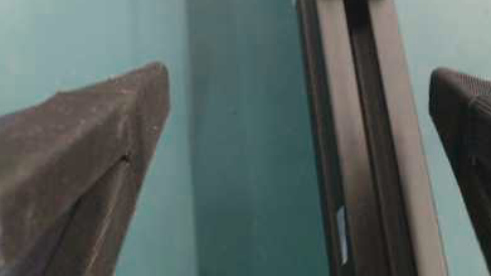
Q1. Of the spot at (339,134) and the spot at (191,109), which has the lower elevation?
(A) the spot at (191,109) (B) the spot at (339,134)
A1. A

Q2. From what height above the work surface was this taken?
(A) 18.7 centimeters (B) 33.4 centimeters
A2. A

